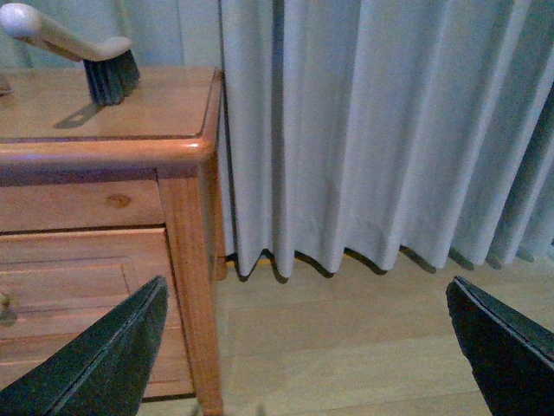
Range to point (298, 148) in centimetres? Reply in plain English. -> Along the camera's viewing axis, point (298, 148) is 69.1 cm out.
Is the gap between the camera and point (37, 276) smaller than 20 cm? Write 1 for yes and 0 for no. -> 0
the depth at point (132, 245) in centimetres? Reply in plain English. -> The camera is separated from point (132, 245) by 38.0 cm.
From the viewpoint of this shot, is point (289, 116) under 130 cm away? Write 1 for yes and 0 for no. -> 1
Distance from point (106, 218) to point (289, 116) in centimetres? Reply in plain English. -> The real-world distance between point (289, 116) and point (106, 218) is approximately 39.1 cm.
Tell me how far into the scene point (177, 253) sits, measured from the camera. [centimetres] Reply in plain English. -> From the viewpoint of this photo, point (177, 253) is 39.5 cm away.
